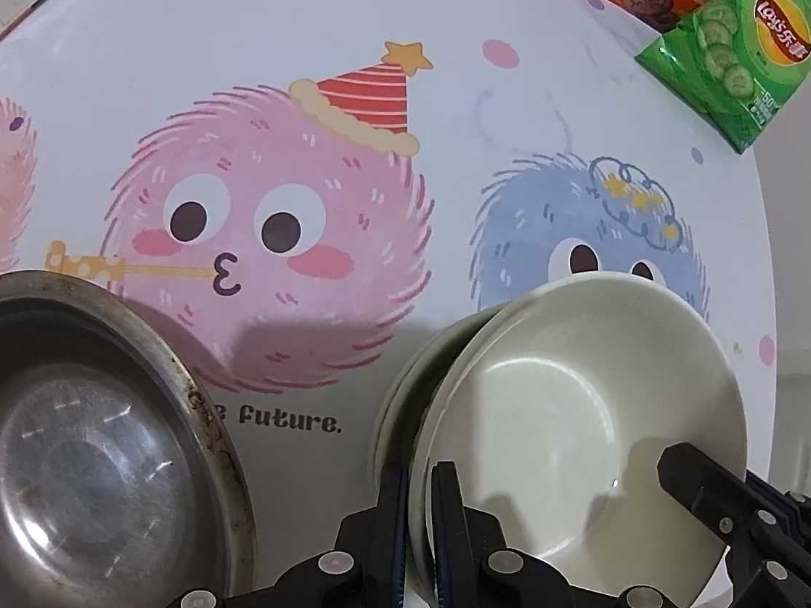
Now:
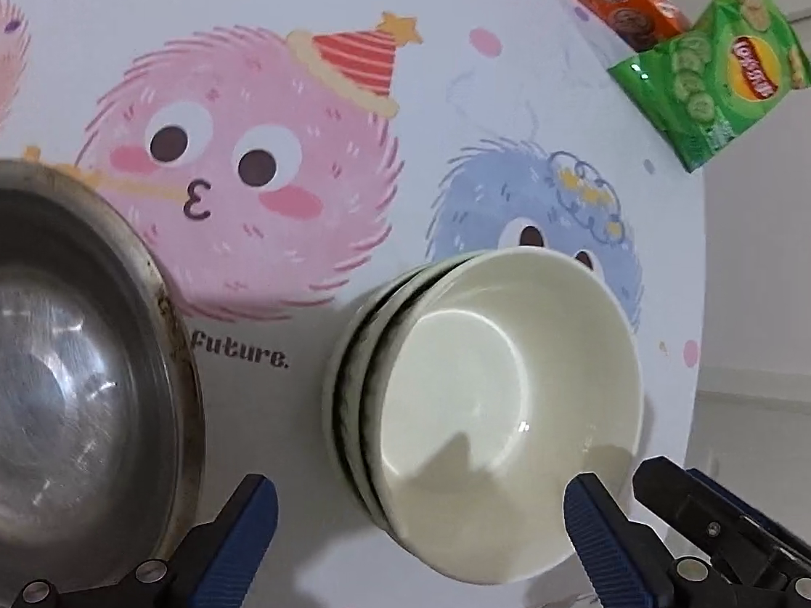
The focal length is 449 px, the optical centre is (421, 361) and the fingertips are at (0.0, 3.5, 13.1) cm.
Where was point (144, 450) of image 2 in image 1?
[202, 525]
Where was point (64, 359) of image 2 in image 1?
[118, 443]
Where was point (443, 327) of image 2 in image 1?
[504, 375]
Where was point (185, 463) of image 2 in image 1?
[235, 544]
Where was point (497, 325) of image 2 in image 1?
[565, 365]
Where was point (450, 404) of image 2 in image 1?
[523, 457]
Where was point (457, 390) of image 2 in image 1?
[528, 441]
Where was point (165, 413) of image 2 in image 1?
[213, 497]
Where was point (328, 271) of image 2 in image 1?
[370, 328]
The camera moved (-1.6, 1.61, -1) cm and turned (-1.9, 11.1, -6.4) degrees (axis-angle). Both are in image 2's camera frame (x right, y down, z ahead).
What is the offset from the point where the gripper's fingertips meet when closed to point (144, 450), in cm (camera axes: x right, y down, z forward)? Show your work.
Match in image 1: (202, 525)
Lens distortion: too large to triangulate
Estimated depth ≈ 15.8 cm
Right of the camera ≈ -11.5 cm
Down from the camera ≈ 3.7 cm
Offset = (right, down, depth) − fingertips = (-11.5, 3.7, 15.8) − (0.0, 3.5, 13.1) = (-11.5, 0.2, 2.7) cm
Between the fingers? no
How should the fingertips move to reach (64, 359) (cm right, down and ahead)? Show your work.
Match in image 1: (118, 443)
Lens distortion: too large to triangulate
Estimated depth ≈ 15.0 cm
Right of the camera ≈ -15.6 cm
Down from the camera ≈ -0.1 cm
Offset = (right, down, depth) − fingertips = (-15.6, -0.1, 15.0) − (0.0, 3.5, 13.1) = (-15.6, -3.6, 1.9) cm
Between the fingers? no
